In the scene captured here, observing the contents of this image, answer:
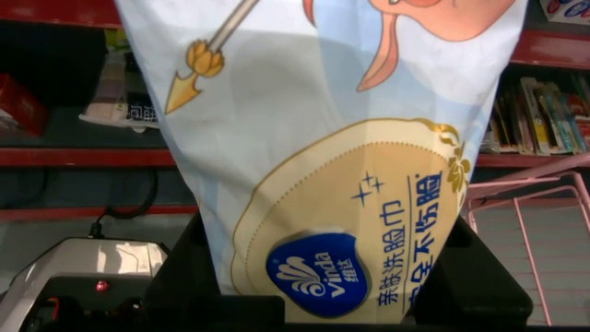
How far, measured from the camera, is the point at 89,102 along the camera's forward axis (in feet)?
2.049

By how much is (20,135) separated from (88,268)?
1.396ft

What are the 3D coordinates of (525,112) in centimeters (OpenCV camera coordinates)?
(65.5, -15.5, 84.8)

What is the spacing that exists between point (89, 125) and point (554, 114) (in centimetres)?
120.1

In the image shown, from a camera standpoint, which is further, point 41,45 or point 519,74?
point 519,74

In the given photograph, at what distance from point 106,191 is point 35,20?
821 mm

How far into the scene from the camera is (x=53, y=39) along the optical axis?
0.658 meters

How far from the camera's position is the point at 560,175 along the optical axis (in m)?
0.520

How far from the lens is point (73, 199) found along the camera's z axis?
0.945m

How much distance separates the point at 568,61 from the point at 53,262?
118.8 centimetres

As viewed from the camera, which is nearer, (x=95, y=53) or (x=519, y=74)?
(x=95, y=53)

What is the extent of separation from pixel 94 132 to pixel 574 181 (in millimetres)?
915

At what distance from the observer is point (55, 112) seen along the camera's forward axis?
627mm

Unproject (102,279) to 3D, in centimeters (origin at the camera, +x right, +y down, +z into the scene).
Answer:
(-53.2, 31.4, 82.8)

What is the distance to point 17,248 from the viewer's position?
948 mm

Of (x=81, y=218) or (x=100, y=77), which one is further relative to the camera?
(x=81, y=218)

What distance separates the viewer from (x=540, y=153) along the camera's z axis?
817 mm

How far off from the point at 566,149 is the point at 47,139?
128.0 centimetres

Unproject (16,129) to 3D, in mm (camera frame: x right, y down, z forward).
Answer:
(-534, -71, 571)

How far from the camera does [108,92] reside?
63.0cm

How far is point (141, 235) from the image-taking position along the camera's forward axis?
3.244ft
